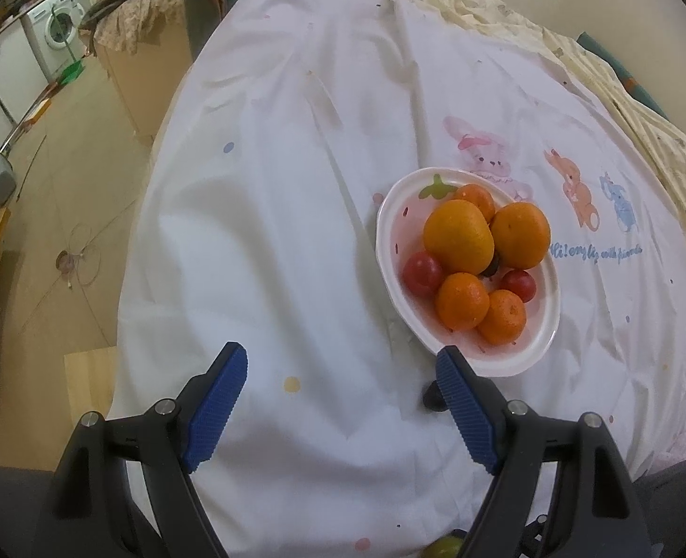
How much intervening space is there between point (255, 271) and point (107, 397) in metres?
0.51

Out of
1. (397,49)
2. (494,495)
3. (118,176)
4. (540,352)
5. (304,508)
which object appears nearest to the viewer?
(494,495)

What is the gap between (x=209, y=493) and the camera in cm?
12.4

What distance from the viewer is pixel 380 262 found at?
0.20m

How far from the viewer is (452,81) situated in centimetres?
34.6

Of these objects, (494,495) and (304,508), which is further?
(304,508)

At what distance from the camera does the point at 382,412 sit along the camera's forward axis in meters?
0.18

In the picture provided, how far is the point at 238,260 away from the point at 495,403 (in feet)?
0.55

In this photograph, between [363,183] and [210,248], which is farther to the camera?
[363,183]

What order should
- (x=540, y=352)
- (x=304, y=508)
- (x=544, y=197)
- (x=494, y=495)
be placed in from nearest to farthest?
1. (x=494, y=495)
2. (x=304, y=508)
3. (x=540, y=352)
4. (x=544, y=197)

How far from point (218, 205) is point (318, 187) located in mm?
81

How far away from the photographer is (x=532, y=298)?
0.23 meters

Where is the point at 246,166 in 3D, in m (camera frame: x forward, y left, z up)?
(0.196, 0.072, 0.083)

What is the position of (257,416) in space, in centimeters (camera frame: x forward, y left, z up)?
(15.3, 5.1, -8.2)

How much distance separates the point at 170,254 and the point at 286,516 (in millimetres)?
190

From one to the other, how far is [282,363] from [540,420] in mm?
146

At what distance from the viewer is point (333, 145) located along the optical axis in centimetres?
24.7

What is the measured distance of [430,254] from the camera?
0.21 meters

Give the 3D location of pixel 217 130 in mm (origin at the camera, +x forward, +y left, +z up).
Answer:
(212, 109, 128)

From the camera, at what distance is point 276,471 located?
14.4 cm

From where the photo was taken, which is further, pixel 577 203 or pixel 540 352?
pixel 577 203

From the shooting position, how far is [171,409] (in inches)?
2.67

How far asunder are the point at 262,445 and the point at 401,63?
0.44 metres
